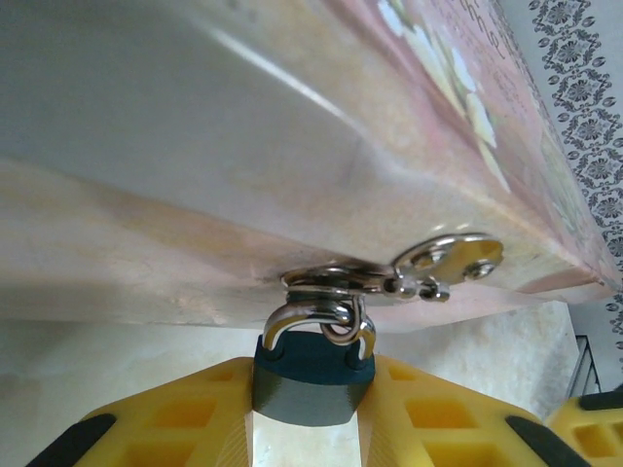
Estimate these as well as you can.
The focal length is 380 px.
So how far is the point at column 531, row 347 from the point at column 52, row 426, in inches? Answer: 17 inches
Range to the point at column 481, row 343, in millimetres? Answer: 309 millimetres
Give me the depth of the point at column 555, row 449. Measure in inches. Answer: 2 inches
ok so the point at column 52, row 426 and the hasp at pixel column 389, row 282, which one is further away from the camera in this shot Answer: the point at column 52, row 426
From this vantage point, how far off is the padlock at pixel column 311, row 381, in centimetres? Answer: 7 centimetres
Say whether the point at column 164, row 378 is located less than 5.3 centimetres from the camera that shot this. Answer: no
